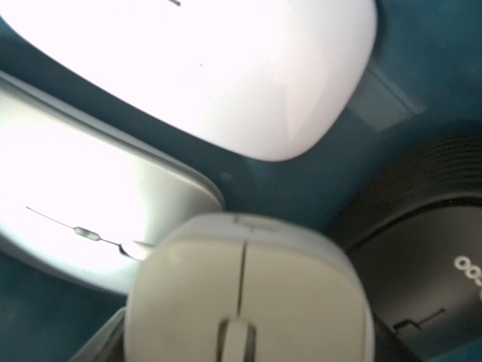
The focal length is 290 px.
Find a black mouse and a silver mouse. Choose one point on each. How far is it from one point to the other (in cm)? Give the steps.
Black mouse: at (455, 261), depth ≈ 8.4 cm
Silver mouse: at (28, 171), depth ≈ 8.9 cm
Gap in the image plane ≈ 12.9 cm
Depth gap = 8.9 - 8.4 = 0.5 cm
Total distance = √(gap in the image plane² + depth gap²) = √(12.9² + 0.5²) = 12.9 cm
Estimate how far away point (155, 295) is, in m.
0.068
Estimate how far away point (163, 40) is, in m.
0.074
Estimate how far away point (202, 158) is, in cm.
10.6
